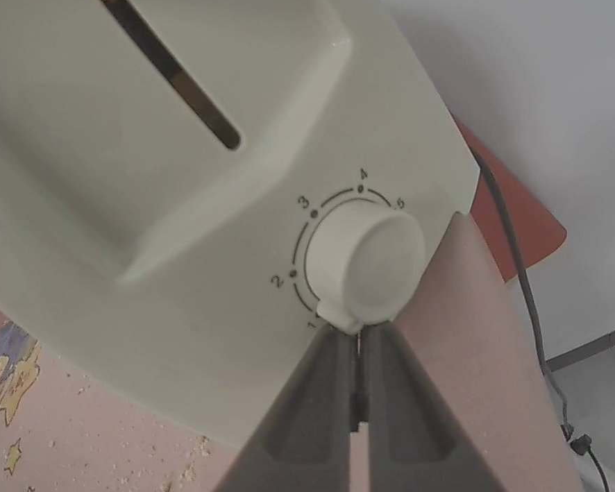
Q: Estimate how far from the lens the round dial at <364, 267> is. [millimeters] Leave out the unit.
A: 84
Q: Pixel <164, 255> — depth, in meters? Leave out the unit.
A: 0.076
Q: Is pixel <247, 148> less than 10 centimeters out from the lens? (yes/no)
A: yes
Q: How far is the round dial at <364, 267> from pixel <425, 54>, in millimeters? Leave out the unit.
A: 214
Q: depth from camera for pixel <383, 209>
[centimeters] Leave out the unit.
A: 8.4
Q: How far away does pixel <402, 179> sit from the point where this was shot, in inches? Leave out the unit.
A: 4.0
